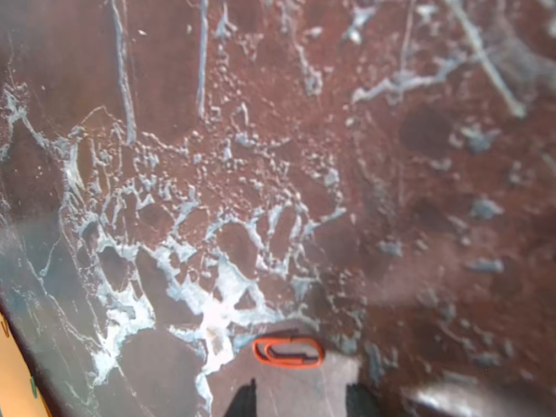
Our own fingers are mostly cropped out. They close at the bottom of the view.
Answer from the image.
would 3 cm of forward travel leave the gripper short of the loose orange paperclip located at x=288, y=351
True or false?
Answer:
False.
